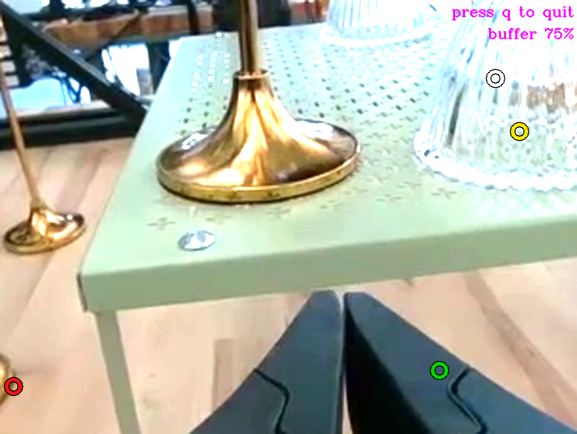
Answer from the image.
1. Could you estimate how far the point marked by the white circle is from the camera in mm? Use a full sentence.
The point marked by the white circle has a depth from the camera of 170 mm.
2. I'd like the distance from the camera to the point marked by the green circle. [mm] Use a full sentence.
The photo places the point marked by the green circle at a depth of 75 mm.
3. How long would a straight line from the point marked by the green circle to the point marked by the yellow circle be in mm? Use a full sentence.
The point marked by the green circle and the point marked by the yellow circle are 111 mm apart.
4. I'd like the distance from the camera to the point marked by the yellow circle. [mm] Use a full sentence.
Looking through the camera, the point marked by the yellow circle is about 168 mm away.
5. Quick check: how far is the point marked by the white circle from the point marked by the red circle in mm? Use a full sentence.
Going straight from the point marked by the white circle to the point marked by the red circle covers 309 mm.
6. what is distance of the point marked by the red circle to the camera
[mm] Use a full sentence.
The camera is separated from the point marked by the red circle by 350 mm.
